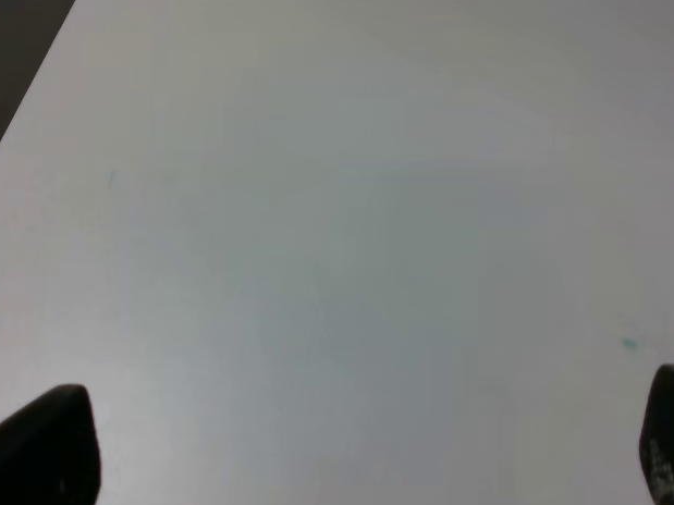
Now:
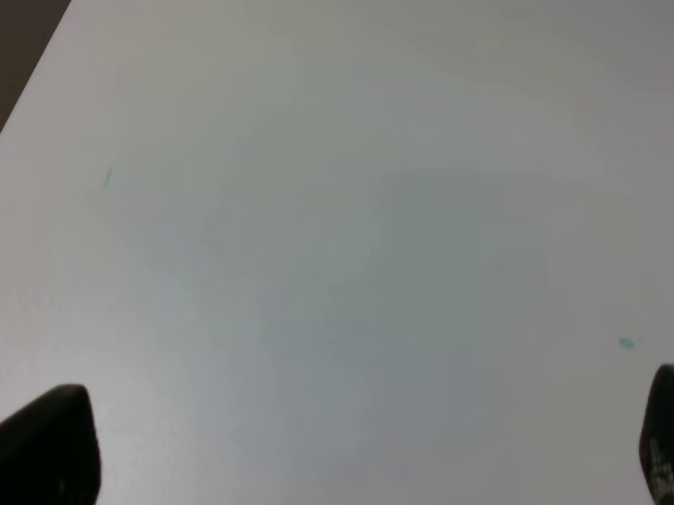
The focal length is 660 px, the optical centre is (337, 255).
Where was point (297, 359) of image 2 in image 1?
[298, 360]
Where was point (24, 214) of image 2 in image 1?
[25, 215]
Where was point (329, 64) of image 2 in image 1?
[330, 64]
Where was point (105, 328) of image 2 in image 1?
[105, 328]
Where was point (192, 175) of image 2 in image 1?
[192, 175]
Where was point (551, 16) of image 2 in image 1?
[553, 15]
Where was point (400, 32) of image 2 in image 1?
[401, 31]
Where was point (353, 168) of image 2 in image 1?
[354, 168]
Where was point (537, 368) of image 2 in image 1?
[538, 368]
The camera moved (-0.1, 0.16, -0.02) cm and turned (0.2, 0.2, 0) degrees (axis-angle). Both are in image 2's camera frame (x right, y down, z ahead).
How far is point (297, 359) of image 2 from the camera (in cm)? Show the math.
Match in image 1: (298, 360)
Lens distortion: small
With the camera's turn undone = (298, 360) rotated by (-0.2, -0.2, 0) degrees = (296, 362)
Disparity in y = 362 - 359 = 3 px, too small to triangulate
Depth by eye ≈ 37.1 cm
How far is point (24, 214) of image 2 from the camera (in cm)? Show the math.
Match in image 1: (25, 215)
Lens distortion: small
With the camera's turn undone = (25, 215) rotated by (-0.2, -0.2, 0) degrees = (22, 217)
Disparity in y = 217 - 214 = 3 px, too small to triangulate
Depth by eye ≈ 40.3 cm
